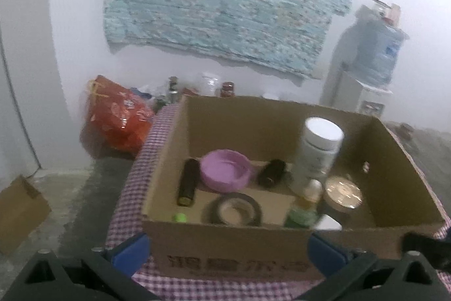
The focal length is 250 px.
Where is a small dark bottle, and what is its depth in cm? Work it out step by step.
Location: (270, 171)
Edge pixels: (263, 166), (281, 181)
Size in pixels = sqrt((281 - 263)^2 + (181 - 166)^2) = 23 px
Real size: about 3.6 cm
Distance = focal length * real size / size in pixels = 250 * 3.6 / 23 = 39.1 cm
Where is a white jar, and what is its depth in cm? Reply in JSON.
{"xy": [319, 153], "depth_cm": 31.1}
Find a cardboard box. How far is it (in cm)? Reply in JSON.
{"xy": [235, 259], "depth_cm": 22.2}
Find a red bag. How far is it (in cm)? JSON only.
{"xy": [115, 117], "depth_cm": 84.8}
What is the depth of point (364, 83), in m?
1.170
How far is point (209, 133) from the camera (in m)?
0.376
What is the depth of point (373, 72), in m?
1.119
